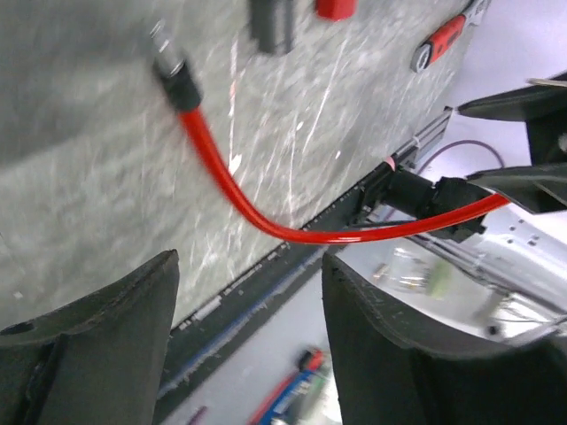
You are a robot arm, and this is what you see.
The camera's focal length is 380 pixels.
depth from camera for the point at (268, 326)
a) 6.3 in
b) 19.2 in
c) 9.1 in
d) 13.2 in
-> b
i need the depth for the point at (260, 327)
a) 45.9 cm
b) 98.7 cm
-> a
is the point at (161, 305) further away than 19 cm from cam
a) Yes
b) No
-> b
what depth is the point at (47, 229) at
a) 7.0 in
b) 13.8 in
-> a
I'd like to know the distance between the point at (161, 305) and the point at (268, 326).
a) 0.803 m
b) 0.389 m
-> b
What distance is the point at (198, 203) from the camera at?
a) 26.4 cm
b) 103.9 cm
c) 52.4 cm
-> a
